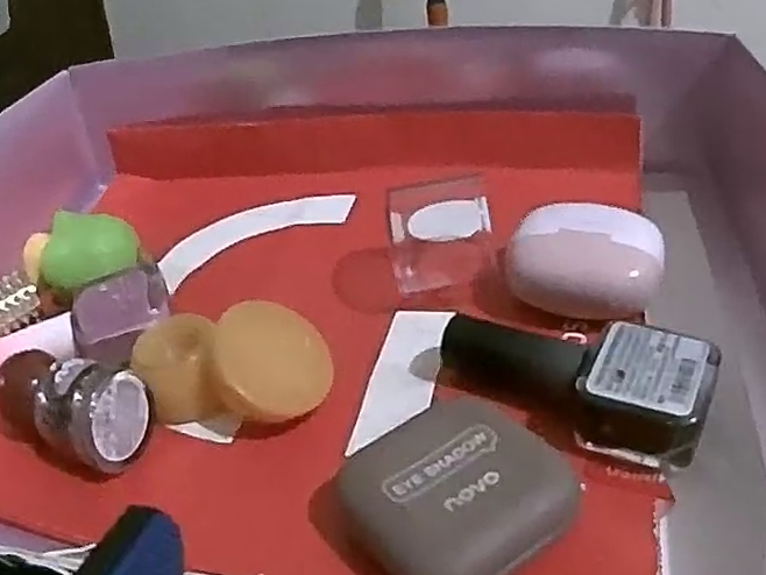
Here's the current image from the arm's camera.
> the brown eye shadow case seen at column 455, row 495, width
It measures about 4.6 centimetres.
